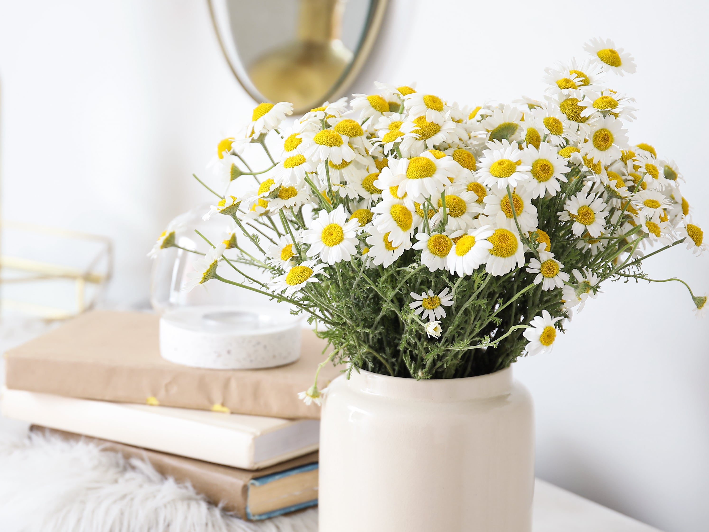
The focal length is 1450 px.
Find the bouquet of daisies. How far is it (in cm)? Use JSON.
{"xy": [447, 219], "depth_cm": 83.6}
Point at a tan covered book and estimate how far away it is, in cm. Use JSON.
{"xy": [152, 376], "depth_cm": 106.6}
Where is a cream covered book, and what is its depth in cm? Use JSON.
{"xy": [171, 427], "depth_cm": 105.4}
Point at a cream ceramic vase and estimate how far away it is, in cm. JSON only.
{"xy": [428, 482], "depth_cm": 90.8}
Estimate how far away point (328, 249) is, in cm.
85.4
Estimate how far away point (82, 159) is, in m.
1.763
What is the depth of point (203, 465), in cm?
104.3
